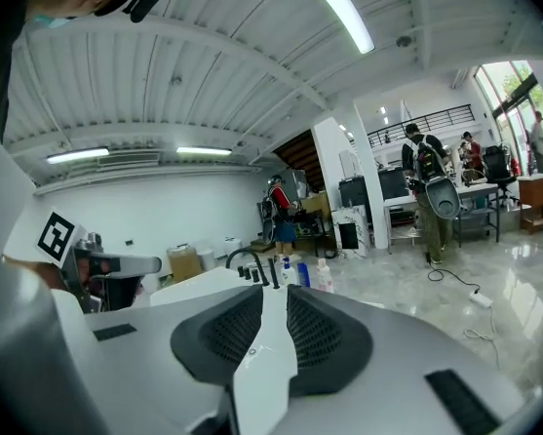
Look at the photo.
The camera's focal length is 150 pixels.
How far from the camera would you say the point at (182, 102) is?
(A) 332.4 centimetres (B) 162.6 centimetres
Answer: B
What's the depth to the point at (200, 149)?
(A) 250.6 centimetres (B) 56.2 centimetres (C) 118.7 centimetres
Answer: A
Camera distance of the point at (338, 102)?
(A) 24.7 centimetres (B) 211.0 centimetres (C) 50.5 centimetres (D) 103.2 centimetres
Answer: B
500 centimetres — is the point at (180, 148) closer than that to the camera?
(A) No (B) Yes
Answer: B
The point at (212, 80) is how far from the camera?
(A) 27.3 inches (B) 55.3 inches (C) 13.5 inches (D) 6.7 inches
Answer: B
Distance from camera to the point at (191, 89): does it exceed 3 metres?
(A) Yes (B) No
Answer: B
